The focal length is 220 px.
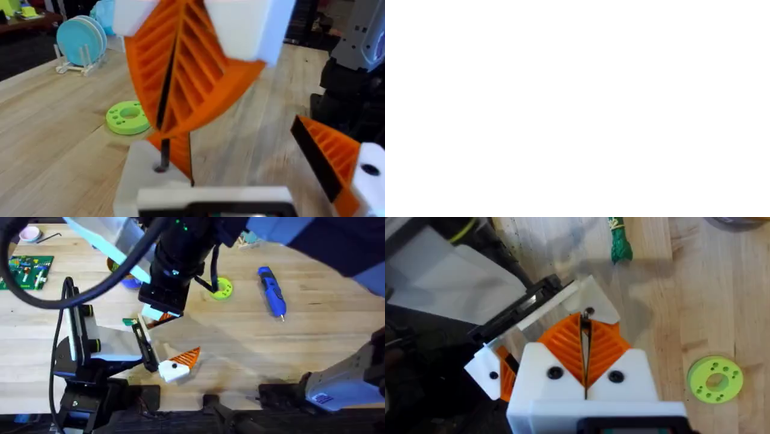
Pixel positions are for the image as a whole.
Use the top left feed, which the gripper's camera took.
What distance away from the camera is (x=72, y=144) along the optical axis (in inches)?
15.02

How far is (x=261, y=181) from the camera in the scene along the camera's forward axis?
0.344 m

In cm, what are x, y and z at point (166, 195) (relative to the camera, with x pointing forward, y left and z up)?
(8.6, 1.0, -3.3)

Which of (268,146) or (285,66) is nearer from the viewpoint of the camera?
(268,146)

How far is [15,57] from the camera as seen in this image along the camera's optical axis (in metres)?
2.407

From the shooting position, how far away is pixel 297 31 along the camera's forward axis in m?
1.642

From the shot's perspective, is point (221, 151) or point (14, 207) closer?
point (14, 207)

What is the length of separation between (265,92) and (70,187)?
47.2cm

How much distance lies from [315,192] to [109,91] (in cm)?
46.2

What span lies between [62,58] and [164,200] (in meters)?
0.655

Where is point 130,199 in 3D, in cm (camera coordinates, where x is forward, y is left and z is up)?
(9.4, 2.6, -3.8)

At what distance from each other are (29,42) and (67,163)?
3174mm

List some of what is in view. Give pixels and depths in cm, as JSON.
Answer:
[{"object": "thin dark screw", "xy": [164, 154], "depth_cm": 11.1}, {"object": "empty holder", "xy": [86, 64], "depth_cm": 58.8}]

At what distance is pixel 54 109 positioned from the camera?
456 mm

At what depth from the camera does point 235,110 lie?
19.46 inches

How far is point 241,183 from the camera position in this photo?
13.37 inches

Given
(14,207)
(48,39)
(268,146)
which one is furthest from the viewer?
(48,39)

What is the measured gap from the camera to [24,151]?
1.192 ft
